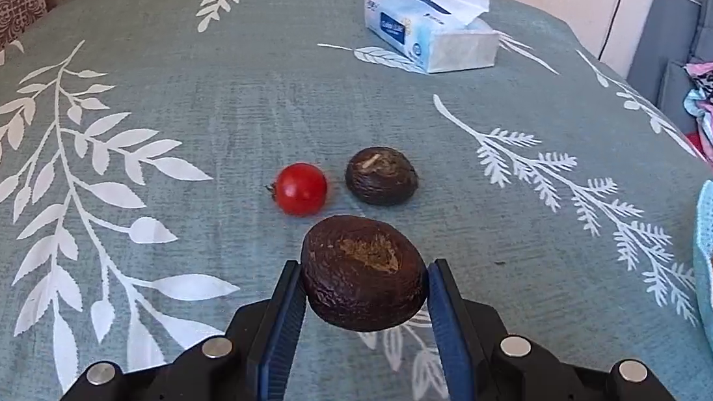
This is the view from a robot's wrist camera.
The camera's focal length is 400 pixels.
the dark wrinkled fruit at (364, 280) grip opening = 0.037 metres
